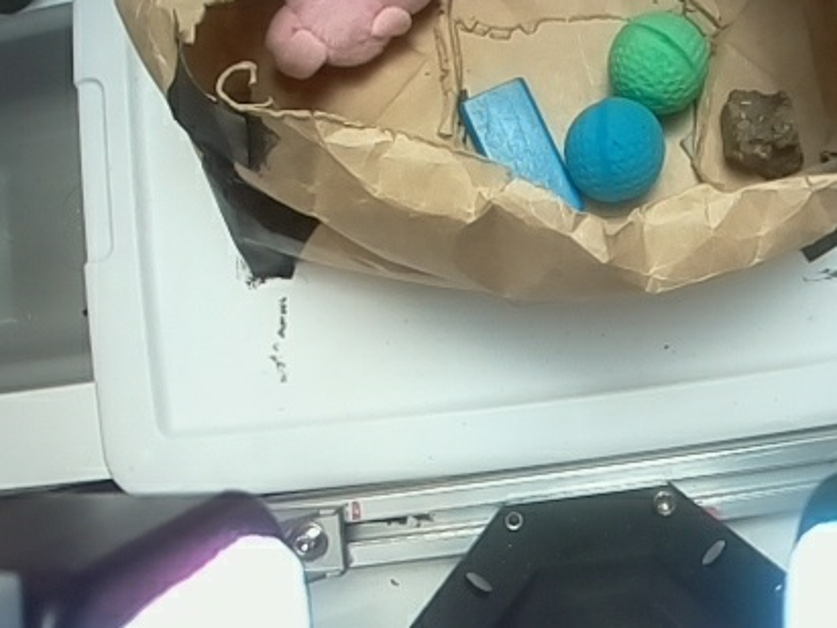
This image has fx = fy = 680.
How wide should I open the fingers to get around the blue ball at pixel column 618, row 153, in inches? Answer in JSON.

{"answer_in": 1.6}

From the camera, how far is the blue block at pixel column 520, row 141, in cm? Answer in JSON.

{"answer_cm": 28.2}

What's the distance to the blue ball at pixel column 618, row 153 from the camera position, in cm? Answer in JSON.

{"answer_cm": 26.8}

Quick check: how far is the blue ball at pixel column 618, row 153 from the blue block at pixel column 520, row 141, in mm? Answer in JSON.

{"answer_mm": 42}

